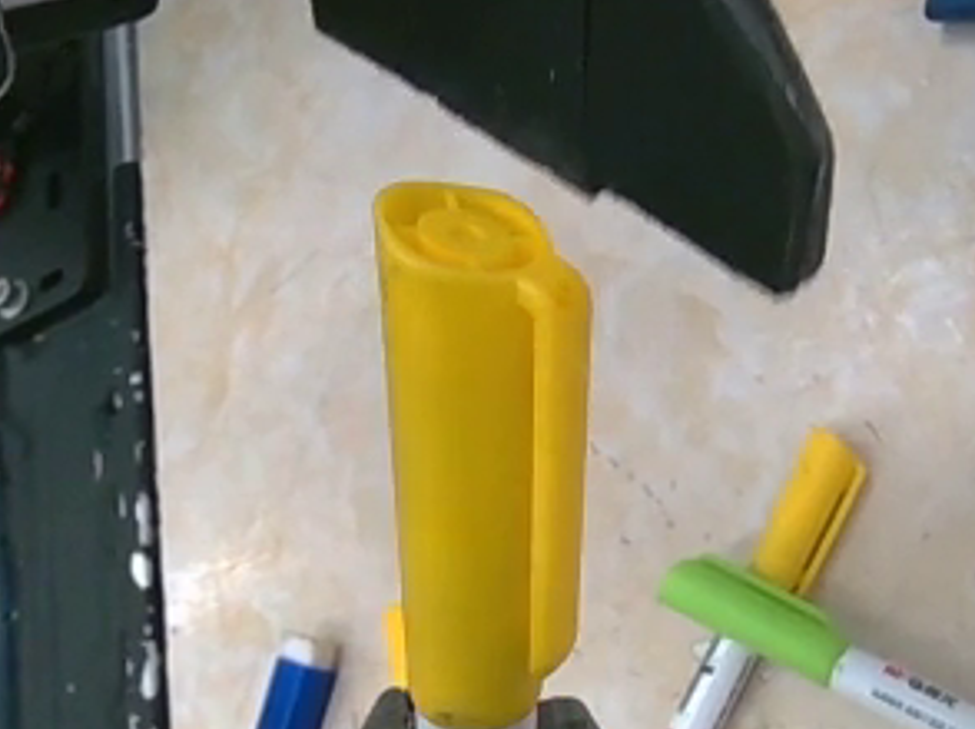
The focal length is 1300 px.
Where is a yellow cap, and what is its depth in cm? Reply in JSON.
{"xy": [485, 316], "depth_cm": 8.1}
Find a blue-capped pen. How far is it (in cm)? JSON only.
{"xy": [303, 684], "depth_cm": 33.7}
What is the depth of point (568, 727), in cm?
13.1
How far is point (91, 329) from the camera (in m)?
0.427
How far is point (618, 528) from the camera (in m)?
0.313
